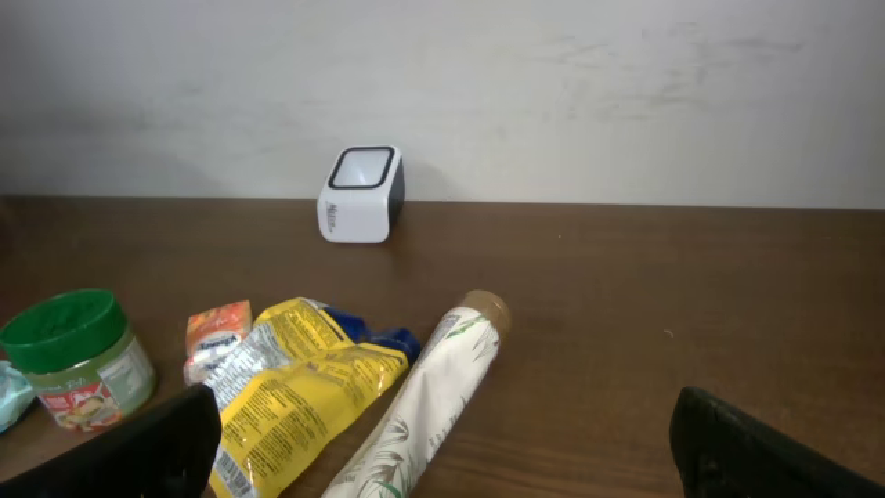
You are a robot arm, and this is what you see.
To avoid a collision with the white tube, should the gripper sidestep left or right?

right

Does a forward translation of 30 cm carry the gripper's fingertips past the point level with the green lid? (Y/N)

Y

Which horizontal direction does the green lid take toward the white tube in this image, right or left?

right

The green lid is the goal: which vertical direction on screen gets the white tube there?

up

